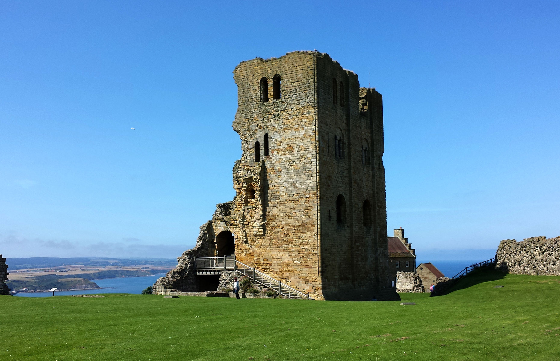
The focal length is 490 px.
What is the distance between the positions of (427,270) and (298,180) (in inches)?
1761

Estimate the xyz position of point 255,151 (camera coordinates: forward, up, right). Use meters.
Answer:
(35.38, 2.08, -1.74)

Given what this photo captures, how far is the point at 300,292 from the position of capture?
31422mm

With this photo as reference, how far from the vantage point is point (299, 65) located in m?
33.9

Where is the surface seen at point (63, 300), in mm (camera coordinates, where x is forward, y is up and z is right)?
(26406, -6421, -11578)

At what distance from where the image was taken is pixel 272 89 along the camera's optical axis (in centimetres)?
3509

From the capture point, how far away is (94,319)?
64.4ft

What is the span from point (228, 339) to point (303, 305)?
8.86 m

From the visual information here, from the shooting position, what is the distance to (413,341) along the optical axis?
16.5 metres

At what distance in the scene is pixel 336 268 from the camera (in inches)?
1305

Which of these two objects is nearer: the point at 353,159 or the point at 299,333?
the point at 299,333

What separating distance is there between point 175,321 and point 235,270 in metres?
13.6

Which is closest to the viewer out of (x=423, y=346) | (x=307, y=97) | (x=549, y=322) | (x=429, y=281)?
(x=423, y=346)

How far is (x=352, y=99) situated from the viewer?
37688 millimetres

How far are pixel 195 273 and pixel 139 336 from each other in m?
20.0

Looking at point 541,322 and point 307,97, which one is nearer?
point 541,322

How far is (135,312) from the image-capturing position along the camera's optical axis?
71.2 ft

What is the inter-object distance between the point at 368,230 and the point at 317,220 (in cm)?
820

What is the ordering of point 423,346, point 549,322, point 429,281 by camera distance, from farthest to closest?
point 429,281
point 549,322
point 423,346

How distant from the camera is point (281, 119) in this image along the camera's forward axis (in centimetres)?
3412

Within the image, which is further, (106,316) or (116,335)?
(106,316)

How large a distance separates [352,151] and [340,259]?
8.32 metres

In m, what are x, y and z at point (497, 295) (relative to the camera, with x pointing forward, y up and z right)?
(27.55, -6.41, 12.16)
